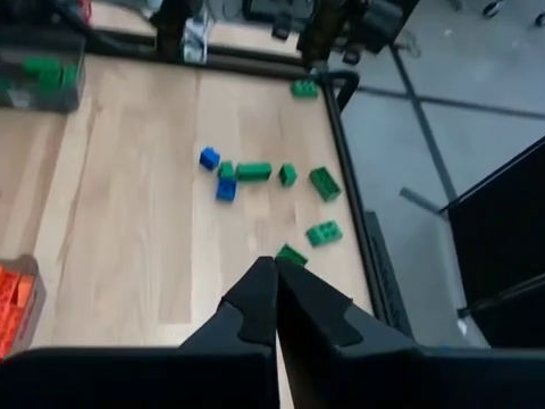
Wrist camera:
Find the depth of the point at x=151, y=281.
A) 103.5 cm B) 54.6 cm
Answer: B) 54.6 cm
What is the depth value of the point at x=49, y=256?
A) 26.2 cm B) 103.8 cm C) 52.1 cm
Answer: C) 52.1 cm
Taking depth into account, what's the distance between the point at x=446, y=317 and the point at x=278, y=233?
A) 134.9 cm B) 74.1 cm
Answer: A) 134.9 cm
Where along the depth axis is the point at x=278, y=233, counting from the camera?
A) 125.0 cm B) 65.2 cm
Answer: B) 65.2 cm
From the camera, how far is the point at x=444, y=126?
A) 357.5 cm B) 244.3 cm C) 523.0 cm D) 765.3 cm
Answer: B) 244.3 cm
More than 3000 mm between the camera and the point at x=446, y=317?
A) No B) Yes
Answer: A) No
